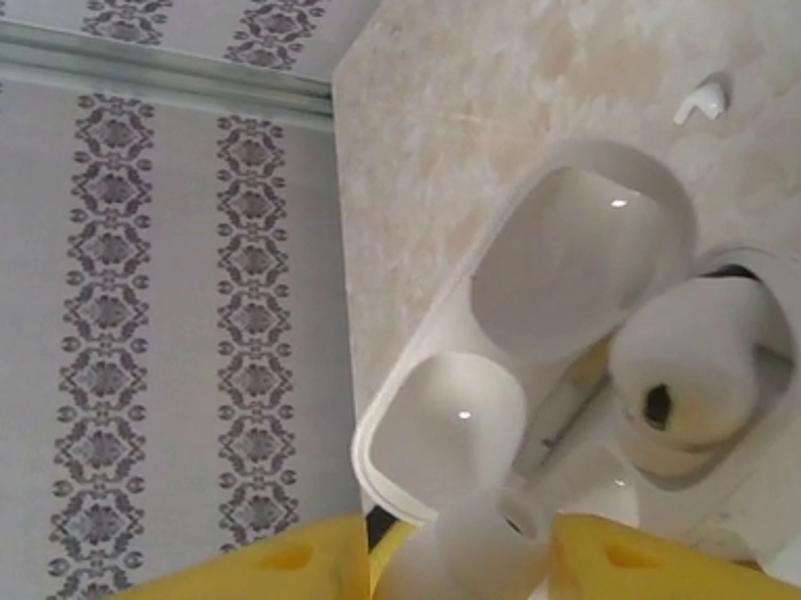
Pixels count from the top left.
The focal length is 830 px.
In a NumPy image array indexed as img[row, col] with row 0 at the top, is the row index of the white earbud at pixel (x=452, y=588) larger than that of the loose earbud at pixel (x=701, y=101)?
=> yes
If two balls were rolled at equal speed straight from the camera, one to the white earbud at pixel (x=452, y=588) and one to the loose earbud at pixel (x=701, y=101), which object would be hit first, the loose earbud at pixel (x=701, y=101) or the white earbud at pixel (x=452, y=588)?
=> the white earbud
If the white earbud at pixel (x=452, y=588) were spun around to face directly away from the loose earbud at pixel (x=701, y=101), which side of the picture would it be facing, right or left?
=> left
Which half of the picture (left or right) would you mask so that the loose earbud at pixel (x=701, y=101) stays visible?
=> left
